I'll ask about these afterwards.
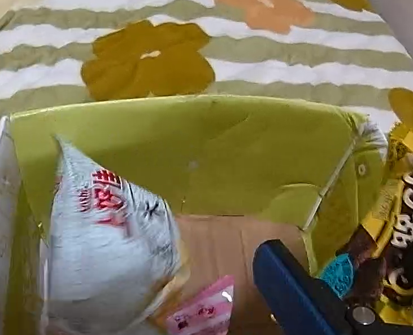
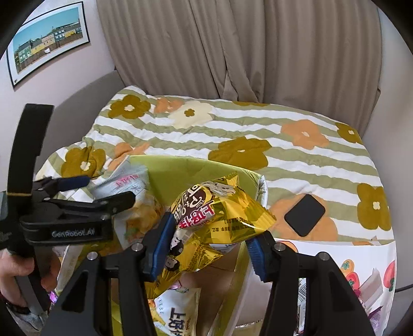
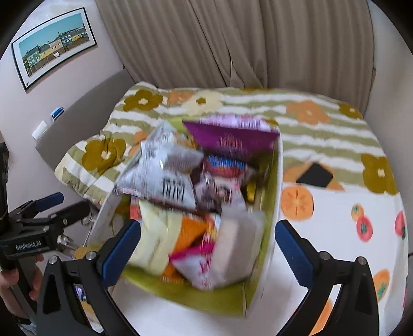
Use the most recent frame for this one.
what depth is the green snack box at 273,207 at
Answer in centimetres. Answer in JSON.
{"value_cm": 17.9}
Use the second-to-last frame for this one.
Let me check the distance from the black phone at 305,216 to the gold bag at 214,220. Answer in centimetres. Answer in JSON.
{"value_cm": 51.7}
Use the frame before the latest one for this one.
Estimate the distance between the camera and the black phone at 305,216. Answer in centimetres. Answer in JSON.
{"value_cm": 46.6}
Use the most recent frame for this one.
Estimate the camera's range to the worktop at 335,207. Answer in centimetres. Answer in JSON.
{"value_cm": 25.4}
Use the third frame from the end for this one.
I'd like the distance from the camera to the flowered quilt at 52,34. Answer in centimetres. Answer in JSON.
{"value_cm": 62.0}
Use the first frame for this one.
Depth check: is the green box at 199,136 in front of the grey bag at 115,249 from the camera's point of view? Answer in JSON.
{"value": false}
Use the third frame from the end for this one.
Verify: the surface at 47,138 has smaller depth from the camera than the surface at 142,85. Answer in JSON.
{"value": true}
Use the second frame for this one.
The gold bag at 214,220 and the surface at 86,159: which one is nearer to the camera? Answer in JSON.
{"value": "gold bag at 214,220"}
